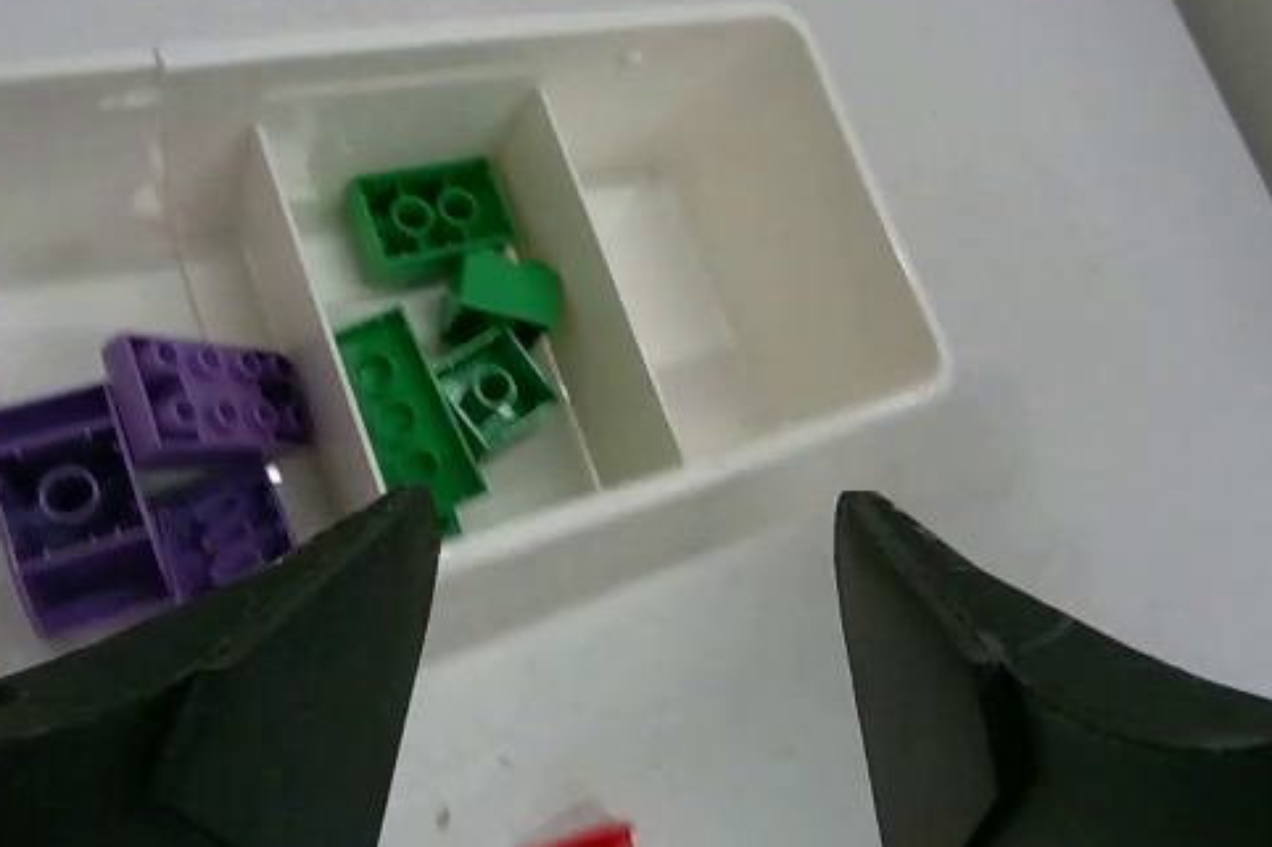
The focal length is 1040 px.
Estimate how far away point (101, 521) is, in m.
0.258
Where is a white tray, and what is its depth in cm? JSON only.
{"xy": [35, 212], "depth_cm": 27.4}
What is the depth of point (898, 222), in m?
0.466
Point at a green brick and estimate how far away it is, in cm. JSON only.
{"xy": [415, 220], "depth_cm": 34.1}
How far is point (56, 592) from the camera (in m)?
0.253
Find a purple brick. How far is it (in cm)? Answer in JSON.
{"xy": [193, 399], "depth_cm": 26.9}
